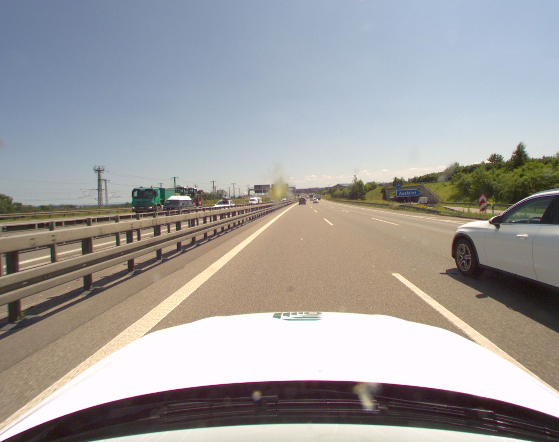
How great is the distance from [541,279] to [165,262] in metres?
7.33

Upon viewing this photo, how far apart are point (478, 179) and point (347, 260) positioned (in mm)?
60151

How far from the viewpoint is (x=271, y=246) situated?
391 inches

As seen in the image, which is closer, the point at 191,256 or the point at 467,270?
the point at 467,270

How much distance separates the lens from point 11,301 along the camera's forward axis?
361cm

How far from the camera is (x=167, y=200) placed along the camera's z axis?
38.1 metres

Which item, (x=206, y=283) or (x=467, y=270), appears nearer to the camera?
(x=206, y=283)

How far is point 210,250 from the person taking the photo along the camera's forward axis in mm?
9219

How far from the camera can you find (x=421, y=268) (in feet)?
20.6

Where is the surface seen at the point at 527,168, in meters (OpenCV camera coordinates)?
(37.85, -7.93, 43.61)

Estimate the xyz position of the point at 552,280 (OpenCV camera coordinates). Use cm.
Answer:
(349, 75, 374)

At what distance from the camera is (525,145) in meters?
50.5

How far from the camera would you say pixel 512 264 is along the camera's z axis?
4.43 meters

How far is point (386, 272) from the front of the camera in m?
6.08

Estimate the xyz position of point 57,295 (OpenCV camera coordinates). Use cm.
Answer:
(-369, 120, 530)

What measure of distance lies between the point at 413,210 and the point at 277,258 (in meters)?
29.0

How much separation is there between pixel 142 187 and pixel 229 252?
29.4 meters

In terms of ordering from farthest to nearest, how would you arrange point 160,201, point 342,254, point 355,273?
1. point 160,201
2. point 342,254
3. point 355,273

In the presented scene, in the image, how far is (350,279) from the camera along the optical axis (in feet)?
18.6

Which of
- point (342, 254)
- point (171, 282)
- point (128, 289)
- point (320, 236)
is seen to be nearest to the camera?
point (128, 289)

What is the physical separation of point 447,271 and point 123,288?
6.20 meters

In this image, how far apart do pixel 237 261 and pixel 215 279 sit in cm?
173

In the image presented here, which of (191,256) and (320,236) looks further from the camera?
(320,236)
